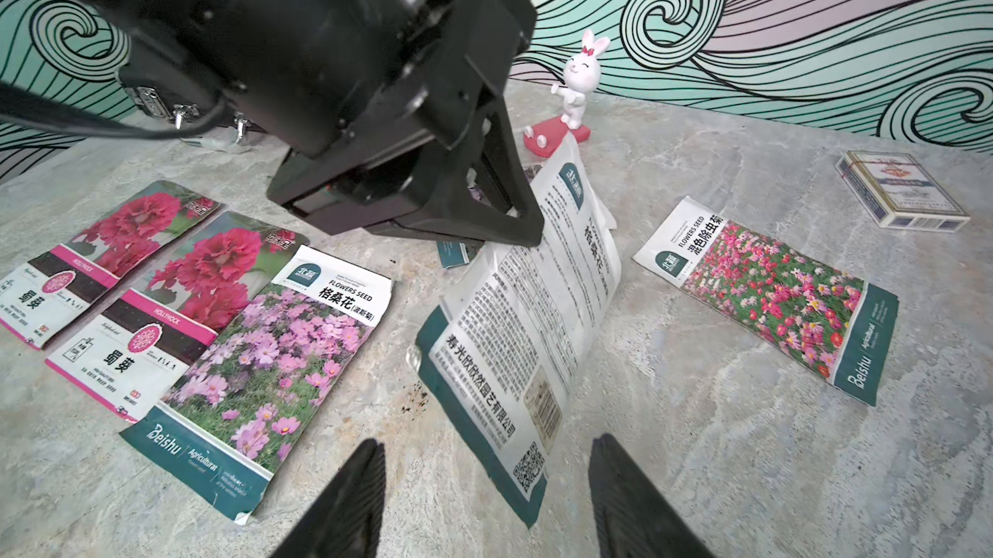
Input: What lateral correction lines the TCP up with the purple packet at x=280, y=364 (cm)? No need to be exact.
Output: left 15
Input: How far apart are the fingertips and the seed packet at x=535, y=319 (cm)? No need to be exact. Number only.
Output: 9
Input: Along the gripper's pointing direction, would the purple packet at x=280, y=364 lie beyond a 11 cm advance? Return a boolean.
Output: true
